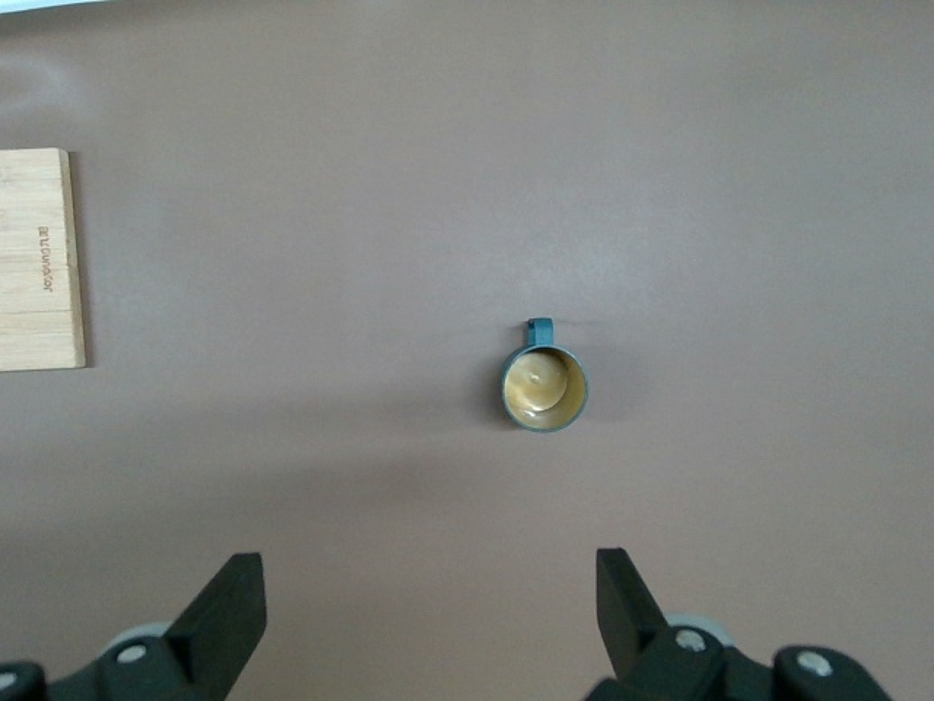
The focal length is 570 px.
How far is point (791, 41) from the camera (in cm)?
59.6
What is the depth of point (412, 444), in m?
0.630
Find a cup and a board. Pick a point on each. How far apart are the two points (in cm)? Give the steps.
Cup: pixel (543, 376), depth ≈ 61.8 cm
Board: pixel (40, 291), depth ≈ 60.6 cm
Gap in the image plane ≈ 55.4 cm
Depth gap = 61.8 - 60.6 = 1.2 cm
Straight-line distance = √(gap in the image plane² + depth gap²) = √(55.4² + 1.2²) = 55.4 cm
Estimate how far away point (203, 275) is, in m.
0.622
